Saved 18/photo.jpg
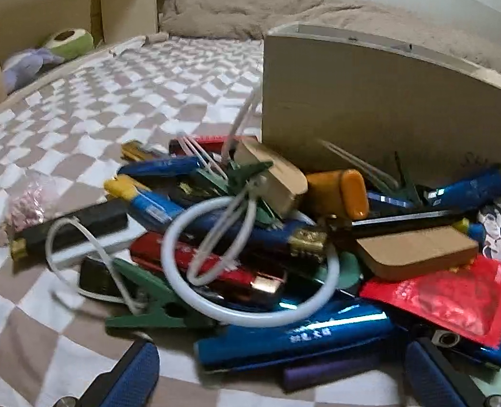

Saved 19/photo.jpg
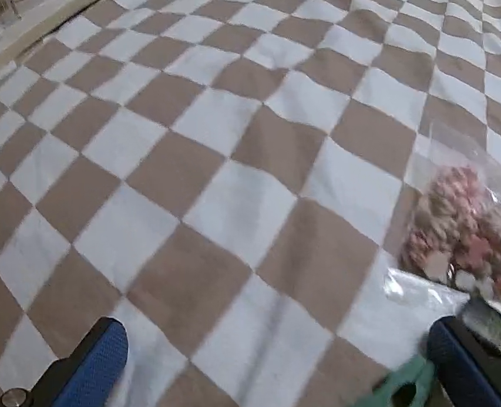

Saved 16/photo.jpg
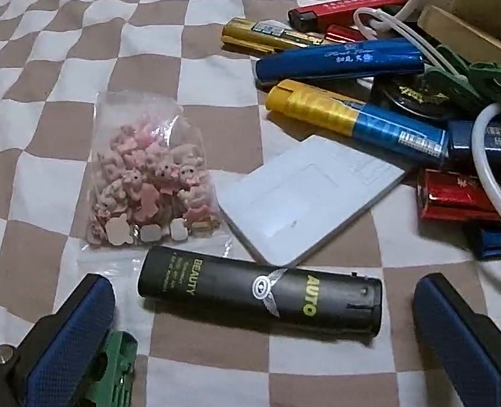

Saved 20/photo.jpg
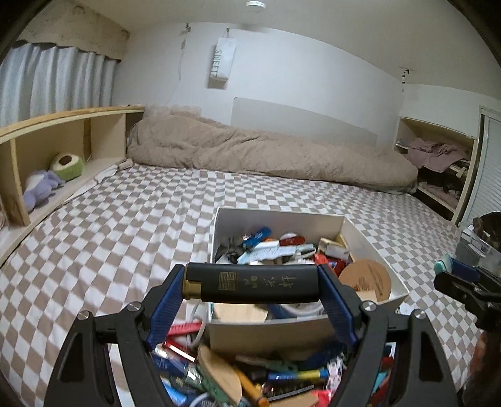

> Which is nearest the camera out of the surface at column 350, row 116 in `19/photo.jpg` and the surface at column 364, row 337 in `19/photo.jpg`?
the surface at column 364, row 337 in `19/photo.jpg`
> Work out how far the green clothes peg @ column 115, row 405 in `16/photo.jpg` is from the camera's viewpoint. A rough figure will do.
9 cm
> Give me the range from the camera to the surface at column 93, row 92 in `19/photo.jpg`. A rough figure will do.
22 cm
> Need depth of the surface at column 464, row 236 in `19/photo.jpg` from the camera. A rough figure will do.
12 cm
